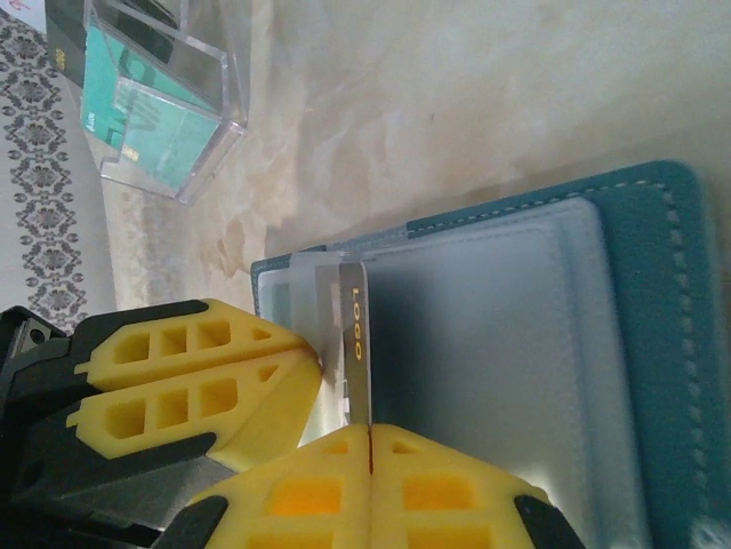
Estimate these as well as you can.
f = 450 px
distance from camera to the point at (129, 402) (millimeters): 118
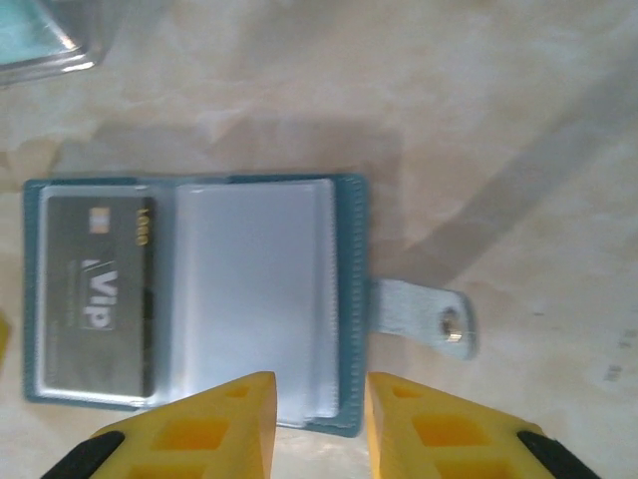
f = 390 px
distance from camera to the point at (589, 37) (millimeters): 149
